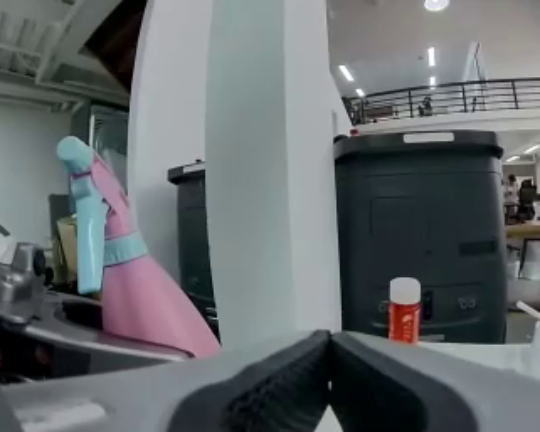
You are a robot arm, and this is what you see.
- What's the camera's distance to pixel (182, 261)? Roughly is fine.
- 1.2 metres
- Can you tell if pixel (300, 251) is more than 0.2 metres away from the camera?
- yes
- What's the depth to pixel (399, 29)? Roughly is fine.
- 4.4 metres
